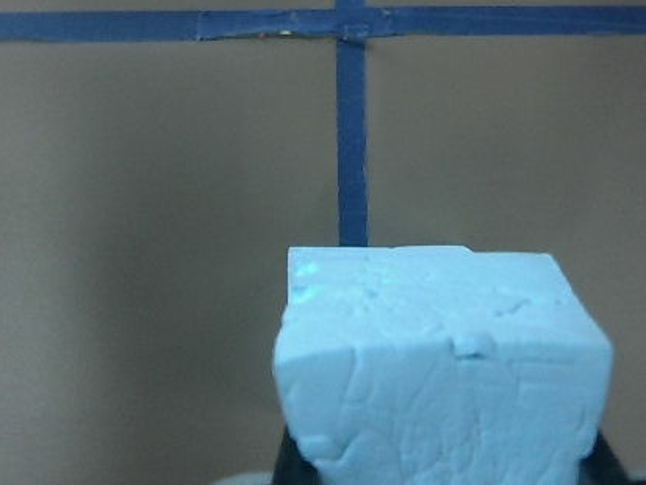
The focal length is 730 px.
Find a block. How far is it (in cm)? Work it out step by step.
Pixel: (441, 373)
Endpoints: (279, 395), (604, 395)
Size in the image = 604 - 279 = 325 px
True size: about 5.7 cm
Depth = focal length * true size / size in the image = 730 * 5.7 / 325 = 12.8 cm
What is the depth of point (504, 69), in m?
0.250
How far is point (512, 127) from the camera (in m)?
0.251
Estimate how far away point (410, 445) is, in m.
0.129
